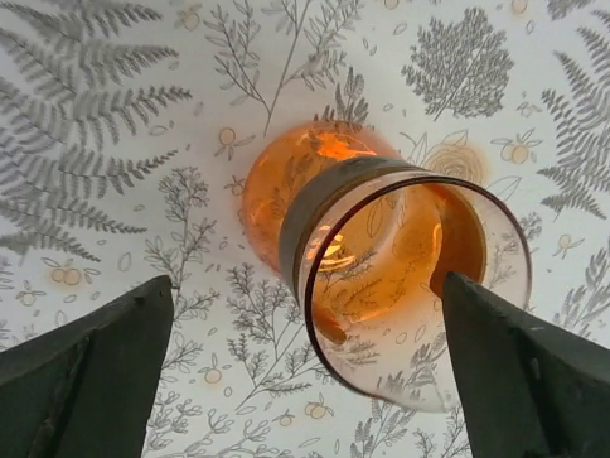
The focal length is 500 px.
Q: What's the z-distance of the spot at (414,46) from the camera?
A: The depth is 254 millimeters.
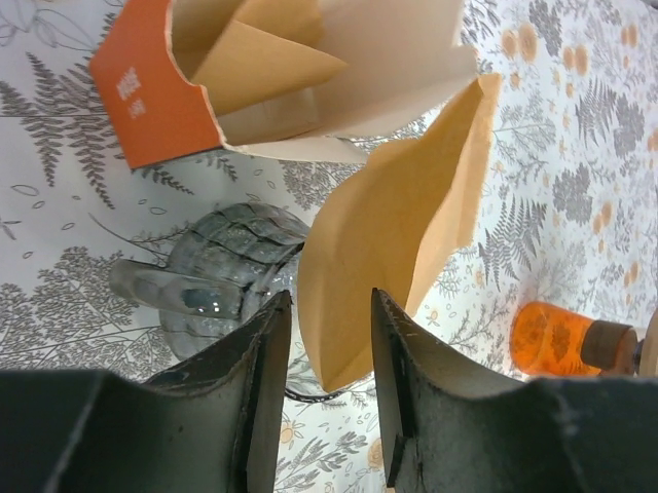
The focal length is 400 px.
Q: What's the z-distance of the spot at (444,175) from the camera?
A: The depth is 154 millimeters.
